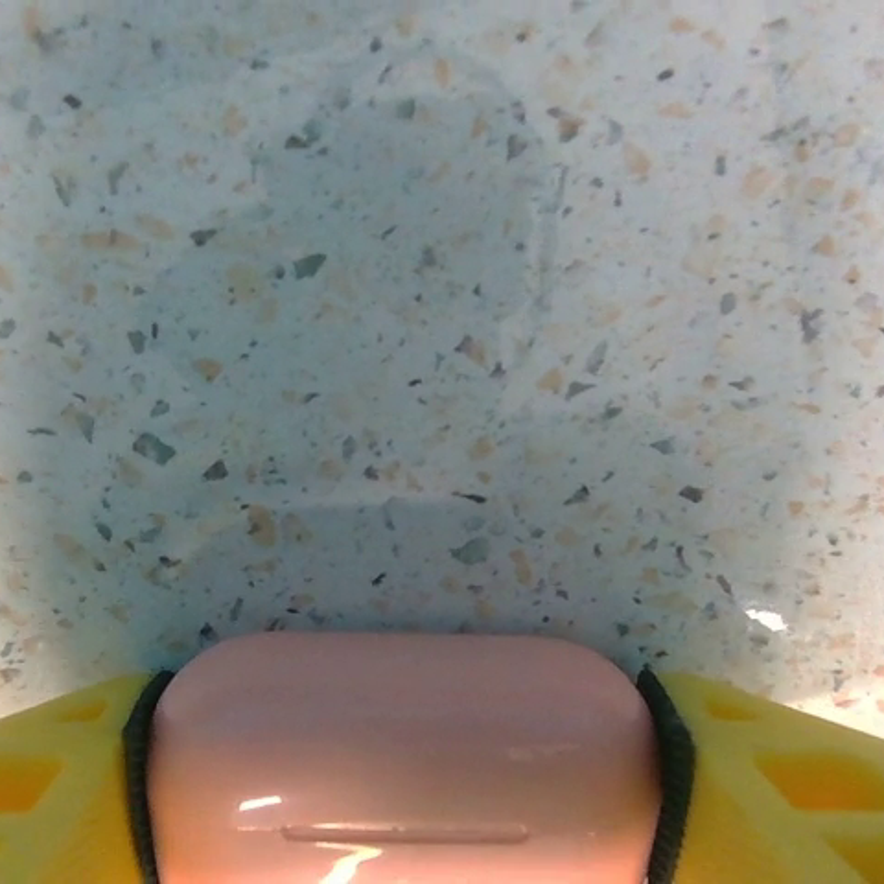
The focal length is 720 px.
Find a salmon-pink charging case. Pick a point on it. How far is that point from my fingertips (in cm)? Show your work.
Where the fingertips would meet: pixel (405, 717), depth: about 9.3 cm
Salmon-pink charging case: pixel (325, 759), depth: about 7.0 cm
Forward = object depth - fingertip depth = 7.0 - 9.3 = -2.3 cm
Right of the fingertips: about -0.8 cm
Down from the fingertips: about -0.4 cm
Total distance = sqrt(forward^2 + right^2 + down^2) = sqrt((-2.3)^2 + (-0.8)^2 + (-0.4)^2) = 2.5 cm
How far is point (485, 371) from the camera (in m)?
0.08
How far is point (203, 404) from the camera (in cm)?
8.3
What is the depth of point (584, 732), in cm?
7.2
